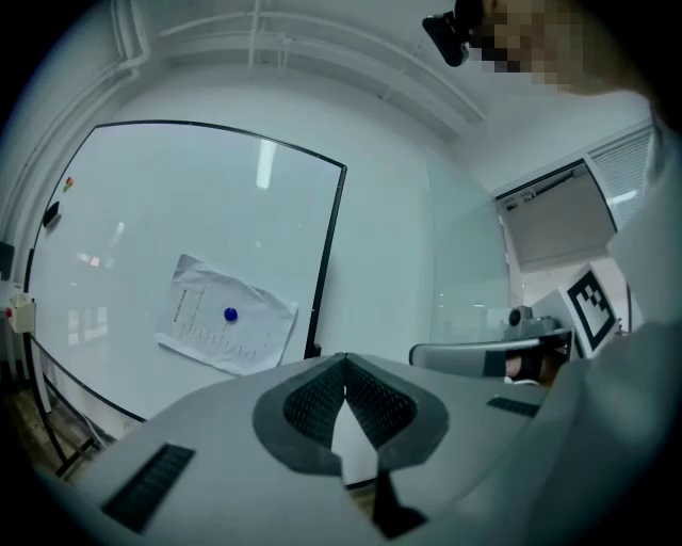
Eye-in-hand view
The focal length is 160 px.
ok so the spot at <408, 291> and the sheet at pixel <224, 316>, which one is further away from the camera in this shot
spot at <408, 291>
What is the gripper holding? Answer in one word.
Nothing
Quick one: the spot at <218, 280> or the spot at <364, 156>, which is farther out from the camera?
spot at <364, 156>
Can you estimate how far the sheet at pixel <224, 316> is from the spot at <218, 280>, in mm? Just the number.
77
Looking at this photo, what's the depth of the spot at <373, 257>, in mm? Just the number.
824
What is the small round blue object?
a magnet
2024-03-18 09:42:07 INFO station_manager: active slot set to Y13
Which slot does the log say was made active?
Y13
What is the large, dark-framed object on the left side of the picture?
It is a whiteboard.
